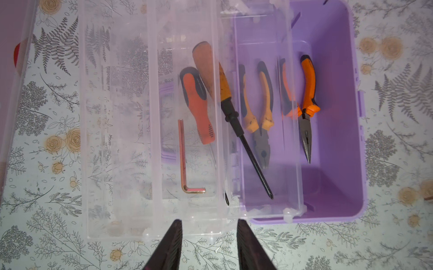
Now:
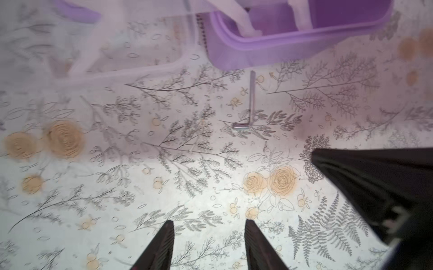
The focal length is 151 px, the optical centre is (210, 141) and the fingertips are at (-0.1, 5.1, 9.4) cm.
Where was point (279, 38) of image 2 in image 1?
[272, 222]
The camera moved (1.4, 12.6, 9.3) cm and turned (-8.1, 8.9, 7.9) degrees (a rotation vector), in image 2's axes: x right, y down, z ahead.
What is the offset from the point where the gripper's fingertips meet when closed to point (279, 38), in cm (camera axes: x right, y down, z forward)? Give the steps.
Same point in image 1: (272, 222)
Lens distortion: small, but non-square pixels can throw off triangulation
Depth ≈ 11.3 cm
Right of the camera ≈ 5.2 cm
Down from the camera ≈ -7.2 cm
From the fingertips = (right, down, depth) − fingertips = (5.2, -7.2, 11.3) − (-0.1, 5.1, 9.4) = (5.3, -12.3, 1.9) cm
Would closing now pinch that exact spot? no
